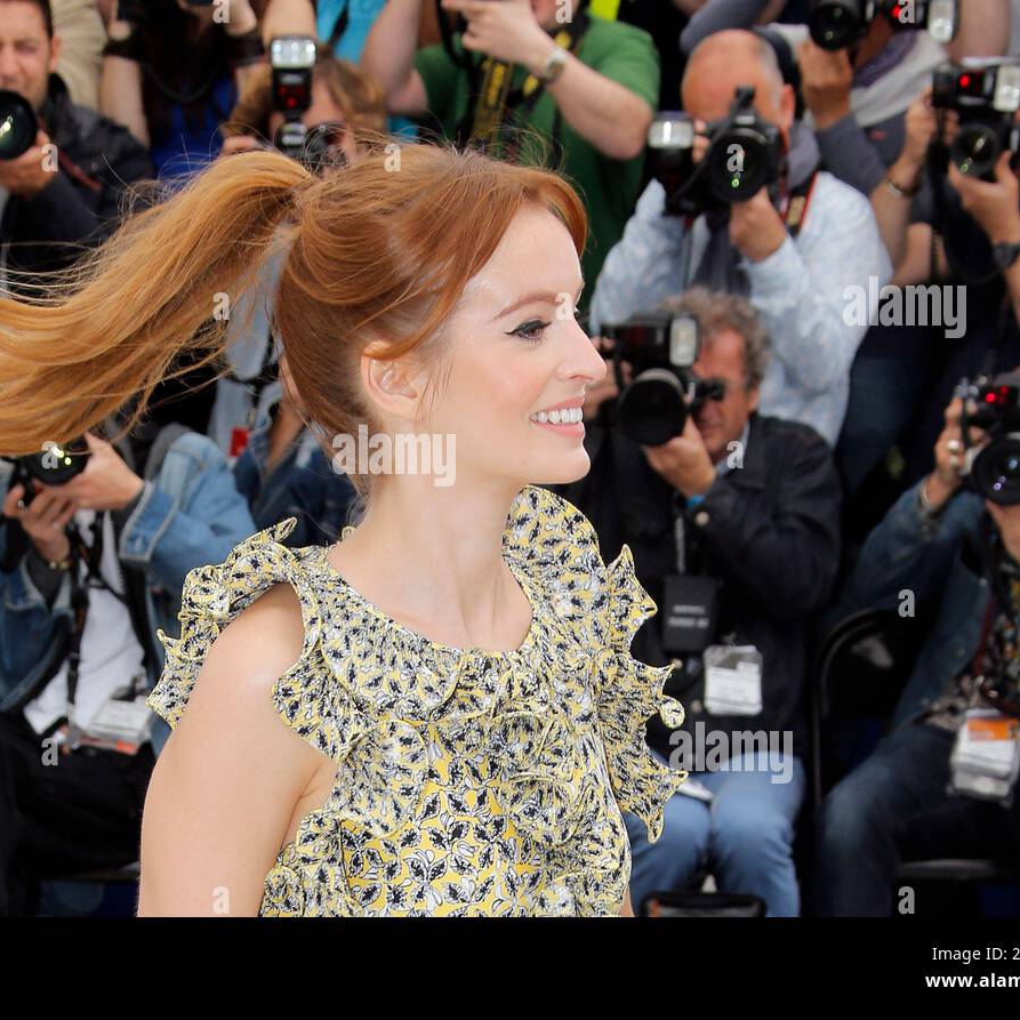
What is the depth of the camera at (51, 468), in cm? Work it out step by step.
Edges: (12, 484), (90, 451)
Physical span ≈ 17.9 cm
Apparent span = √((90 - 12)² + (484 - 451)²) = 85 px
Focal length ≈ 1870 px
Depth = focal length × physical span / apparent span = 1870 × 17.9 / 85 = 393.8 cm
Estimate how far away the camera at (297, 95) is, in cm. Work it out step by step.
Edges: (308, 37), (315, 171)
Physical span ≈ 31.6 cm
Apparent span = √((315 - 308)² + (171 - 37)²) = 134 px
Depth = focal length × physical span / apparent span = 1870 × 31.6 / 134 = 441.0 cm
